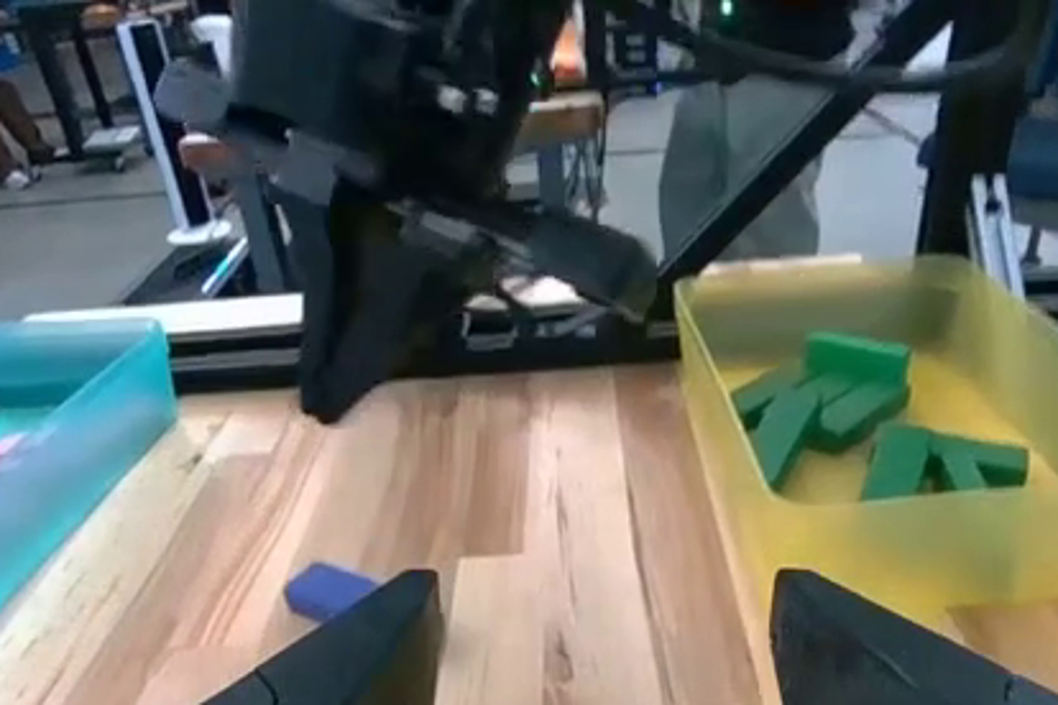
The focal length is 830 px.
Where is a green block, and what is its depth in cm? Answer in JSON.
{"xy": [859, 358], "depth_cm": 50.6}
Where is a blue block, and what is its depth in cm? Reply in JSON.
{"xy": [325, 588], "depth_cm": 39.6}
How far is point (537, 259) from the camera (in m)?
0.245
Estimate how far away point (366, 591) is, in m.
0.391
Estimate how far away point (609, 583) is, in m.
0.395
